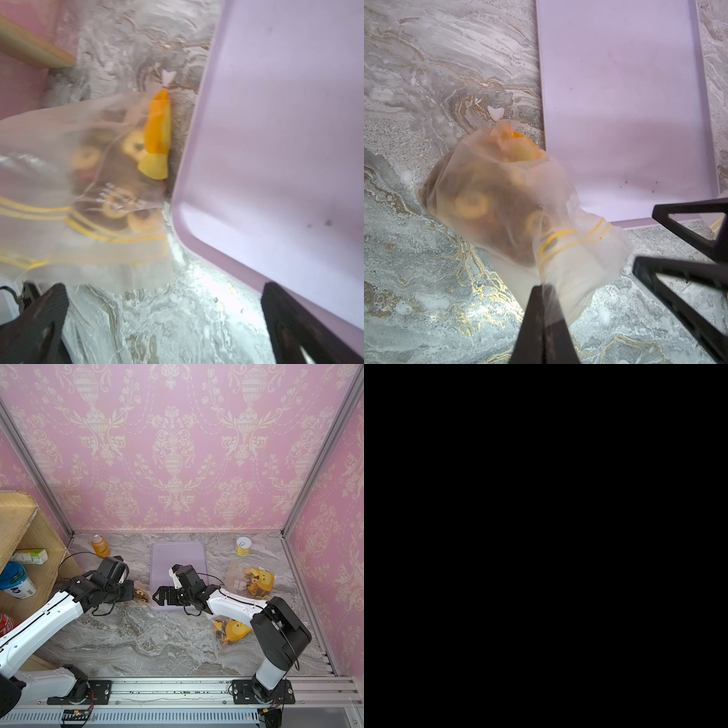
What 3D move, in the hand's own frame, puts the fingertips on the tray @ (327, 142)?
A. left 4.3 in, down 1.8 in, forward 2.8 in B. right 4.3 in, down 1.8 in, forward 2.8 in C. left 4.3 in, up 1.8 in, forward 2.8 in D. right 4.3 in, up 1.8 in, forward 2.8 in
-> D. right 4.3 in, up 1.8 in, forward 2.8 in
